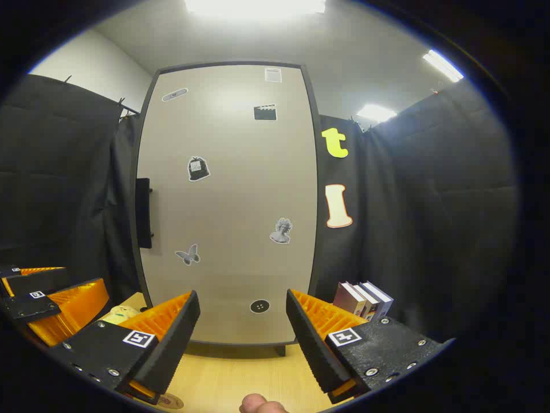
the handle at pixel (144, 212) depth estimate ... 276mm.
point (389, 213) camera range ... 932mm.
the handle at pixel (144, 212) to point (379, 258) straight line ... 1125mm.
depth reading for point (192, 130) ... 305mm.
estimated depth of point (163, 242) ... 304mm.
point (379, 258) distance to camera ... 916mm.
